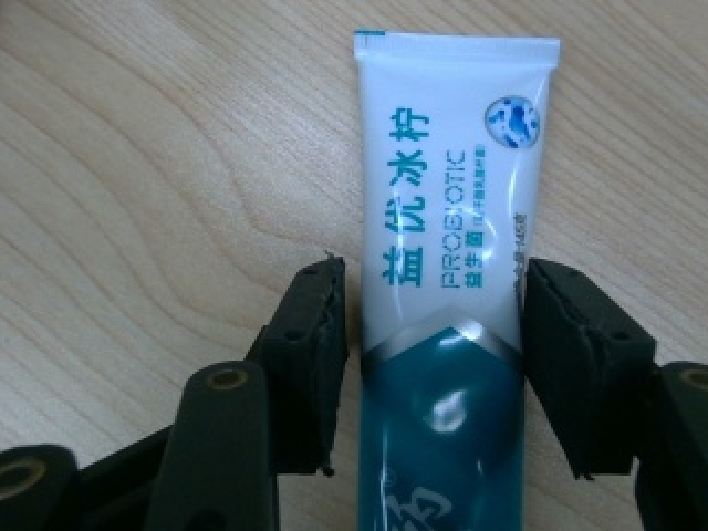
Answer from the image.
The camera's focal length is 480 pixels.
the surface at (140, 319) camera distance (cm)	11.7
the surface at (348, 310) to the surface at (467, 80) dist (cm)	5.5
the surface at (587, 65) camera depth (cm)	11.1
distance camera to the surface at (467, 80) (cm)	10.2
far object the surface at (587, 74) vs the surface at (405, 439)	surface at (587, 74)
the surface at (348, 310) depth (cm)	9.8
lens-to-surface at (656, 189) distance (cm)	10.8
